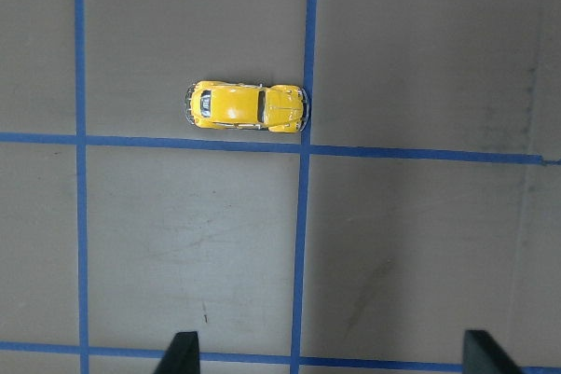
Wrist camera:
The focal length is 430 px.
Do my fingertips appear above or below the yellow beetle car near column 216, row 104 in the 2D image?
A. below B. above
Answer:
A. below
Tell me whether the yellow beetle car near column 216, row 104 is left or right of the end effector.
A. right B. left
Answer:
B. left
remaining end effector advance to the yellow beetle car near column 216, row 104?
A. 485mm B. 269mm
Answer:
B. 269mm
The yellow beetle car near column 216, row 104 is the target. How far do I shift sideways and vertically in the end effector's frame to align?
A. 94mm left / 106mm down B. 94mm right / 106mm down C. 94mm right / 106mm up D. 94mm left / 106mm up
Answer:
D. 94mm left / 106mm up
